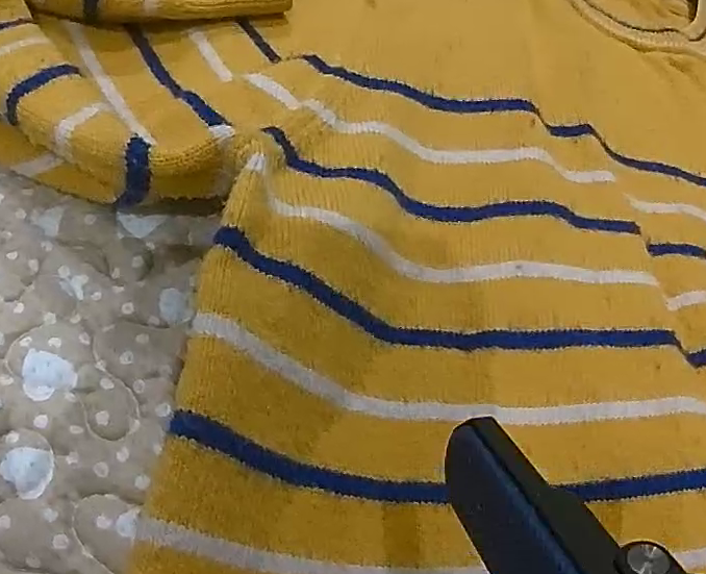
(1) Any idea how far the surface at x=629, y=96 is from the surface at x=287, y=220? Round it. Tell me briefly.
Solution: Roughly 7 inches in a straight line.
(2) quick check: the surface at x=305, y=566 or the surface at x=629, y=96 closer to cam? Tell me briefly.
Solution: The surface at x=305, y=566 sits closer.
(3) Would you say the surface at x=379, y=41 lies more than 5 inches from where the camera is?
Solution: Yes.
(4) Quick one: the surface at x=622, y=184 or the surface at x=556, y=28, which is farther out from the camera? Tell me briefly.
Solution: The surface at x=556, y=28.
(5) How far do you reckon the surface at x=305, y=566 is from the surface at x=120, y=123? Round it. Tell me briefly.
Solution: My estimate is 5 inches.
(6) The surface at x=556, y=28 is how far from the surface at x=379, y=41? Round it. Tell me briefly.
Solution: About 4 inches, straight-line.
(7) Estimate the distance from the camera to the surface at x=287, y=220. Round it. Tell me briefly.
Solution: Maybe 6 inches.
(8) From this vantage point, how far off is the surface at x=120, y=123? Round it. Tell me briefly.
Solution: Maybe 6 inches.
